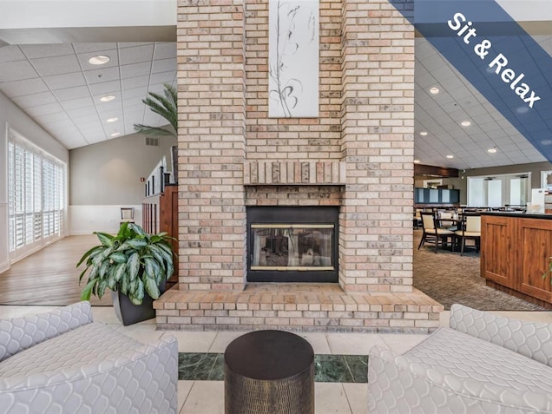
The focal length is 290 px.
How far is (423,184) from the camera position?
50.8 feet

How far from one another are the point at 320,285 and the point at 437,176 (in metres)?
12.0

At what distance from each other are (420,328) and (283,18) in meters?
2.86

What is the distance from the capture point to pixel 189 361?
1895 mm

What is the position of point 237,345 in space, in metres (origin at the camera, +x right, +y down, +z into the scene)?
(-0.17, 0.62, 1.30)

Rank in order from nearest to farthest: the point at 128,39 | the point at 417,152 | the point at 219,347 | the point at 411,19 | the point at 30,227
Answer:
the point at 219,347, the point at 411,19, the point at 128,39, the point at 30,227, the point at 417,152

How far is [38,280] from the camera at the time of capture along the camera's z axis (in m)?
3.71

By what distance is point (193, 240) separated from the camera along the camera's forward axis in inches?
99.5

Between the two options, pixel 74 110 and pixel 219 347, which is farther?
pixel 74 110

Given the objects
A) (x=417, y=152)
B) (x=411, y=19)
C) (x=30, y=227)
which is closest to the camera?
(x=411, y=19)

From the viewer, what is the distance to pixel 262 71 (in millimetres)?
2674

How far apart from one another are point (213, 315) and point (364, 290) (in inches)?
50.0

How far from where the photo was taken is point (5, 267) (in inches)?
171

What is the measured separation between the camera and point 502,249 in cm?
332

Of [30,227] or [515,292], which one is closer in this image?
[515,292]

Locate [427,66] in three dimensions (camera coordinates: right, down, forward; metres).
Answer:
(2.83, -2.62, 5.45)

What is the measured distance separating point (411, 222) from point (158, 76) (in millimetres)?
5163

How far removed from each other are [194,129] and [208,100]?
0.28 m

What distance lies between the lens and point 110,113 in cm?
669

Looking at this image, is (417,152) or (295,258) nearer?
(295,258)

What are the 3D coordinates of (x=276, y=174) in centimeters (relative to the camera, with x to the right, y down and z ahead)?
(0, -28, 248)

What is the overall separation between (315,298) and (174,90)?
3.02 meters

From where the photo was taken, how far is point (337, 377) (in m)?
1.72
